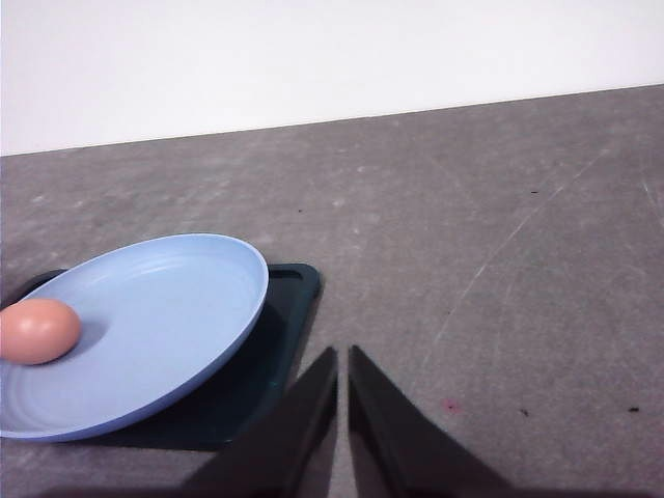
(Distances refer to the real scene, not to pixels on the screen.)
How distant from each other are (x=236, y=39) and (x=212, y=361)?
538 millimetres

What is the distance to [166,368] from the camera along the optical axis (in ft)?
0.979

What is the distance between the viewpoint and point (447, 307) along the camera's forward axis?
1.051ft

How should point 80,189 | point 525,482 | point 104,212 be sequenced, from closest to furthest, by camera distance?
point 525,482 < point 104,212 < point 80,189

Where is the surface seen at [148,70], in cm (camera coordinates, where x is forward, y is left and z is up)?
(69.4, 28.2, 26.2)

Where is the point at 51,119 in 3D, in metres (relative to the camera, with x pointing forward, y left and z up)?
(0.754, 0.463, 0.205)

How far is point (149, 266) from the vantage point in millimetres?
393

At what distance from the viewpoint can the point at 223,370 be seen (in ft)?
0.966

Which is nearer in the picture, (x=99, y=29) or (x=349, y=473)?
(x=349, y=473)

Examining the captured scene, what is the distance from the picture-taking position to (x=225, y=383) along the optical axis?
0.286 meters

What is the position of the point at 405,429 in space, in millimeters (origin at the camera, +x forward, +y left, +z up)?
(81, -11, -31)

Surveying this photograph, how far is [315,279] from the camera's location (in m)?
0.354

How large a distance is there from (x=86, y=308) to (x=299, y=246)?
0.174 metres

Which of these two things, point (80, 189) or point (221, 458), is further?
point (80, 189)

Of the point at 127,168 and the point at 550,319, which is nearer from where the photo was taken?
the point at 550,319

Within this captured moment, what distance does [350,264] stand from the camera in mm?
382

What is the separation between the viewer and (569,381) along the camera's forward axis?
0.842 ft

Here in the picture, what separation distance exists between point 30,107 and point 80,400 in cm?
65.1

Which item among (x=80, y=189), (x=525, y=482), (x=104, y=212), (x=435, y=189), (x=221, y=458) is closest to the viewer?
(x=221, y=458)

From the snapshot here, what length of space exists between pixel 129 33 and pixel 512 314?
0.649 m

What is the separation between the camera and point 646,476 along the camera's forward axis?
20.7cm

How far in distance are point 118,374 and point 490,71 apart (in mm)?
580

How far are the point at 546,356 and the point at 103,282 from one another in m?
0.331
